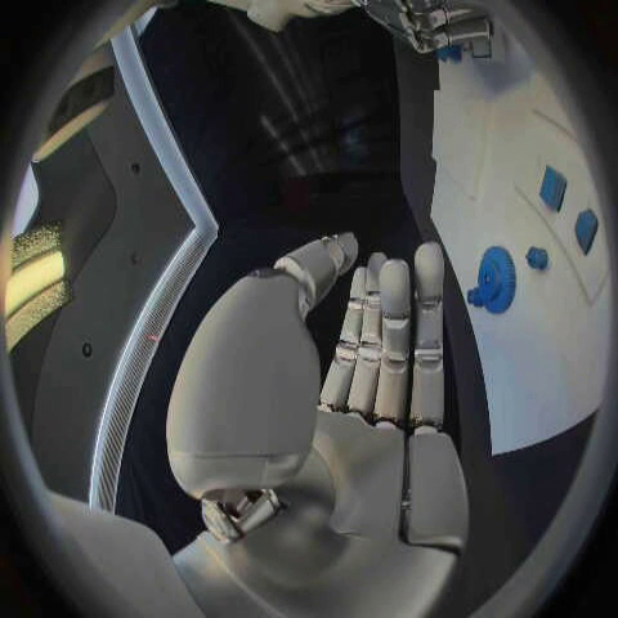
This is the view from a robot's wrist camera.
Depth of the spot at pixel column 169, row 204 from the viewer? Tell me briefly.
114.9 centimetres, roughly.
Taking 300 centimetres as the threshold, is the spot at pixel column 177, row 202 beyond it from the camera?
no
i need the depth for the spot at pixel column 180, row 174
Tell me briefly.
It's roughly 118.3 centimetres from the lens.
